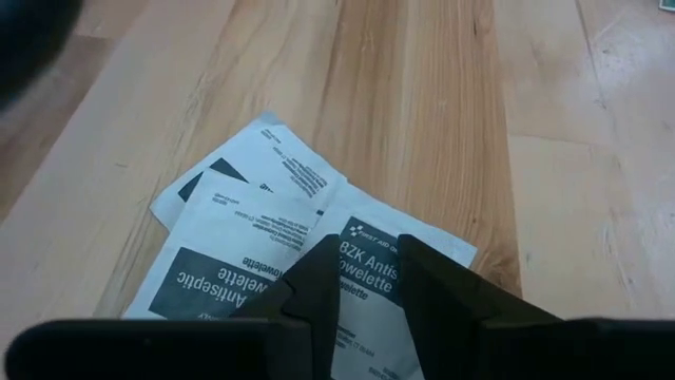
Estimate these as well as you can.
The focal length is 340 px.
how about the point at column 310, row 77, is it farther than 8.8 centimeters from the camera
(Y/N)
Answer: Y
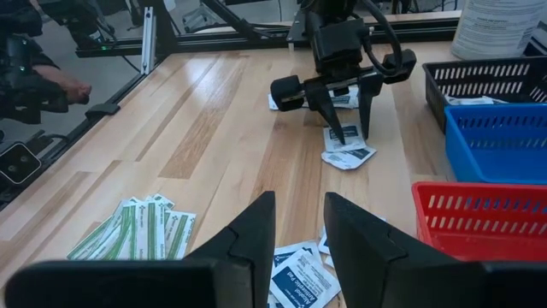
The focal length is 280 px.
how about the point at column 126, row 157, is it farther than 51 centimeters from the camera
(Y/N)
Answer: N
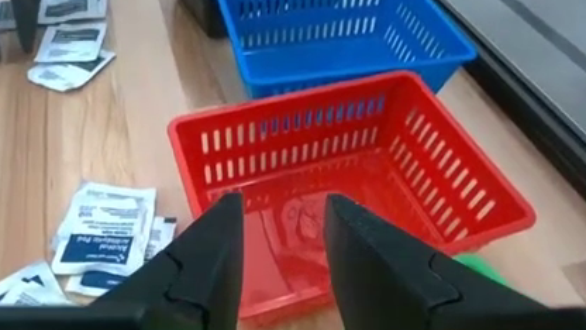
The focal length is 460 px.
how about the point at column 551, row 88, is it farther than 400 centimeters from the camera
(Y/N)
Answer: N
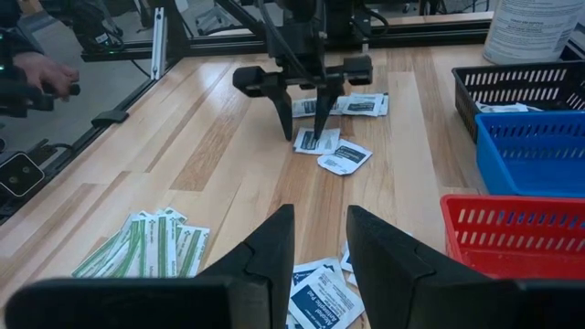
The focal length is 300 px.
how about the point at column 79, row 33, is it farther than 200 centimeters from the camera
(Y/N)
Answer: N
